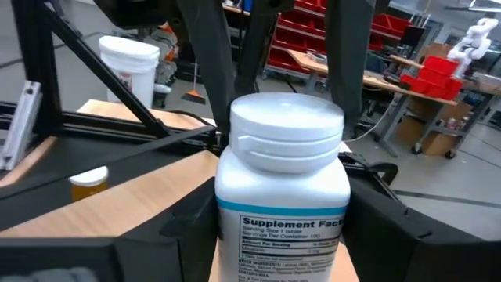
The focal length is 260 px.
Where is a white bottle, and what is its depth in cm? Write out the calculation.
Pixel: (282, 184)
Edges: (215, 187), (349, 187)
Span in pixels = 349 - 215 = 134 px
True span ≈ 4.5 cm
Depth = focal length × true span / span in pixels = 260 × 4.5 / 134 = 8.7 cm
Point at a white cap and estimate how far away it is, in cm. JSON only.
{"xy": [92, 177], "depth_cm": 33.4}
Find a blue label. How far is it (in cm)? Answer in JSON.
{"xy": [227, 204], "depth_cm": 8.5}
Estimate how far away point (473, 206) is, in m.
2.371
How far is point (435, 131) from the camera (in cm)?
303.2
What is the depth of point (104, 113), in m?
0.601
